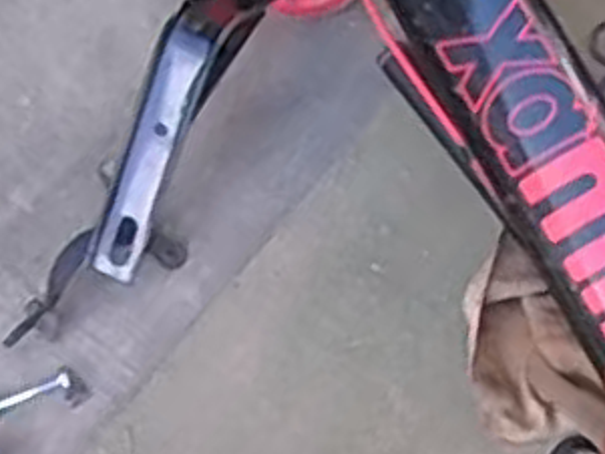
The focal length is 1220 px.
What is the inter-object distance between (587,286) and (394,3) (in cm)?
20.1

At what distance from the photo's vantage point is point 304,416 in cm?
73.3

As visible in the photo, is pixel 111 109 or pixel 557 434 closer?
pixel 557 434

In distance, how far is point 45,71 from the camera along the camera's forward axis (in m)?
0.80

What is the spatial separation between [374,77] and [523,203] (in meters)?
0.16

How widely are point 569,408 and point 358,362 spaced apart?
0.424 feet

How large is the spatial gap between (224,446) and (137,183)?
16.3 cm

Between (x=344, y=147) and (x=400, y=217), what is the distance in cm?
5.8

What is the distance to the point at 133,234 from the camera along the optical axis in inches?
29.30

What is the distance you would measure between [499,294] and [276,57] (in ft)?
0.70

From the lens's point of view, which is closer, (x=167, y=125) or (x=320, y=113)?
(x=167, y=125)

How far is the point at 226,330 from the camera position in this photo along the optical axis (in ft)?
2.45

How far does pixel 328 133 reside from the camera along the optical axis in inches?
30.60

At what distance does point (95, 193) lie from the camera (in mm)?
776

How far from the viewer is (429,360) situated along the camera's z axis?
2.404ft

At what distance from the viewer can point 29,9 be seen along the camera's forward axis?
811mm

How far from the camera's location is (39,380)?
2.441ft

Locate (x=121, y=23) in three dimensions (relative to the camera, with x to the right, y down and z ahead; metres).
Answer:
(-0.115, -0.132, 0.803)

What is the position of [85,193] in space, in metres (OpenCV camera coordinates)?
(-0.133, -0.021, 0.777)

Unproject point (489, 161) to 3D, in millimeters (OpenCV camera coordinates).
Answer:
(105, -37, 674)
